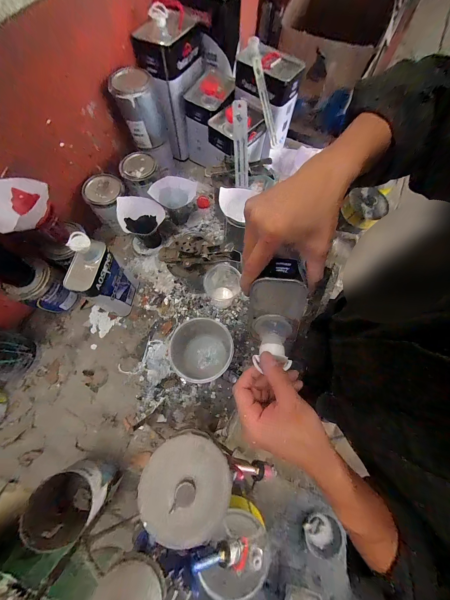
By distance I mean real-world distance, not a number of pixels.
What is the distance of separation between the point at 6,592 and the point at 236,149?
125.9 centimetres

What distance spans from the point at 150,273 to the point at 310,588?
1530 mm

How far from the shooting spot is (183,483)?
235 mm

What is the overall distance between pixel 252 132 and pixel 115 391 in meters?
0.78

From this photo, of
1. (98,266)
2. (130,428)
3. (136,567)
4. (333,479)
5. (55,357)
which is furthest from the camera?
(55,357)

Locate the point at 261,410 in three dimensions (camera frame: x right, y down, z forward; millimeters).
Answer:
(37, 113, 224)

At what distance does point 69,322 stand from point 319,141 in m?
1.34

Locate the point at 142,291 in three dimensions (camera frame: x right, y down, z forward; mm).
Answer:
(-236, -25, 624)

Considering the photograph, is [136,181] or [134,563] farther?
[136,181]

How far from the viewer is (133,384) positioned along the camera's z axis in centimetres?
54.9

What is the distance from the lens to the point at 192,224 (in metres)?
0.70

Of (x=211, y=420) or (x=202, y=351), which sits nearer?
(x=202, y=351)

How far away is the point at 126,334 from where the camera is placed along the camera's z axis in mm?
588

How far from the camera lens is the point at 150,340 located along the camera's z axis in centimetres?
58.5

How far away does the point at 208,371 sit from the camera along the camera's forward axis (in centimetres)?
43.0

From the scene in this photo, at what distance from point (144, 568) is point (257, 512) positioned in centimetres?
76.5

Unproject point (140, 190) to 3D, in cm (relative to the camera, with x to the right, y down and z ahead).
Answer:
(-23.8, -31.0, 61.8)

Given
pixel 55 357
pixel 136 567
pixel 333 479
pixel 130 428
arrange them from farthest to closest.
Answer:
pixel 55 357
pixel 130 428
pixel 136 567
pixel 333 479

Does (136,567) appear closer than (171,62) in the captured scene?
Yes

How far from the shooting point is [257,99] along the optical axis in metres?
0.61

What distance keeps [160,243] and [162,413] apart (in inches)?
18.70

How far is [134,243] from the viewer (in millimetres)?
668

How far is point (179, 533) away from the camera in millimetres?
226
